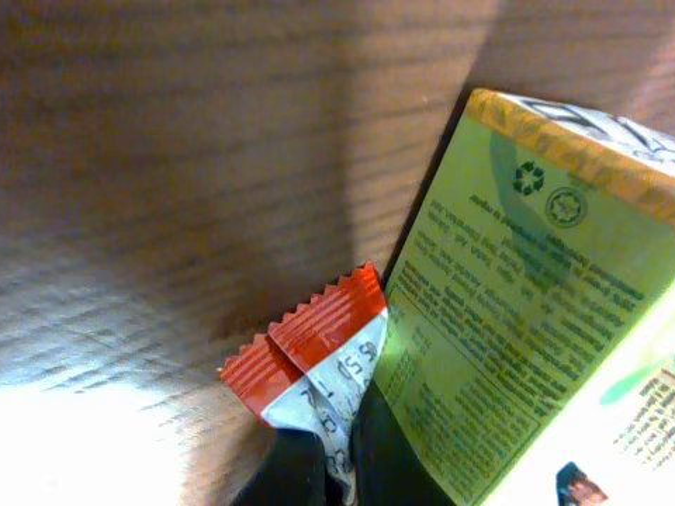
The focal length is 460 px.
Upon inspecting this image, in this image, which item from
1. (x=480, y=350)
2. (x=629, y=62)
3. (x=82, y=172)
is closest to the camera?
(x=82, y=172)

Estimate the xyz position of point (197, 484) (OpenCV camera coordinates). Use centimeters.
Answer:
(-3.1, 5.1, 10.1)

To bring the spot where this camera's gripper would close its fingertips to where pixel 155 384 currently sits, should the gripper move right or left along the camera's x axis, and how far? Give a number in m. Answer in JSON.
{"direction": "left", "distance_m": 0.028}

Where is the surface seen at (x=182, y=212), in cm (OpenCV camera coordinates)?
(-2.0, -0.5, 5.8)

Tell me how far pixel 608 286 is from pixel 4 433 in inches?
3.26

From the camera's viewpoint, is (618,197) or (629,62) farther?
(629,62)

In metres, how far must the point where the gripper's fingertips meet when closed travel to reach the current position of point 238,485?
0.04

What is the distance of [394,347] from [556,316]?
0.107 feet

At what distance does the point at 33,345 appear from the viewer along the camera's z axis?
57 millimetres

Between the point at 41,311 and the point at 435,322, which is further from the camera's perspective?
the point at 435,322

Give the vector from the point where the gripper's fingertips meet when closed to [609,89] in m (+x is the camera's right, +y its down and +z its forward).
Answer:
(0.064, -0.071, 0.009)

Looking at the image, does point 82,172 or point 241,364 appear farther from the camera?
point 241,364

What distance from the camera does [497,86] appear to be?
0.08 meters

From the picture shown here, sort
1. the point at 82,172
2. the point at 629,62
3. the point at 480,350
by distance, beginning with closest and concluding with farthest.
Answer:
the point at 82,172, the point at 480,350, the point at 629,62

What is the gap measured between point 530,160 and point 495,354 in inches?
1.14

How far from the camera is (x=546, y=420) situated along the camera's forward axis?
6.4cm

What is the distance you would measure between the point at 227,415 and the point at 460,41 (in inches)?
3.15

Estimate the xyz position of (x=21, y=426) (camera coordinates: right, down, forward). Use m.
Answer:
(-0.045, 0.025, 0.063)

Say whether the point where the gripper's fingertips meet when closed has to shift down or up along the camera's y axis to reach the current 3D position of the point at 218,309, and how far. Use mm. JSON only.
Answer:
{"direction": "up", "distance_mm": 25}

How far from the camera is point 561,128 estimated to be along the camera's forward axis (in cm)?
6.3

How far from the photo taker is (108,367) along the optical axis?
0.07 meters

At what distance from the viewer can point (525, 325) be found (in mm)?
65

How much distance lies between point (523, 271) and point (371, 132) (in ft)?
0.10

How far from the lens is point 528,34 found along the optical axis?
77 mm

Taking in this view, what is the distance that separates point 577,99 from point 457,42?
44 millimetres

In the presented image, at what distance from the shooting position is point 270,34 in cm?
5.1

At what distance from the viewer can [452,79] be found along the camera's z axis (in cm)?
7.3
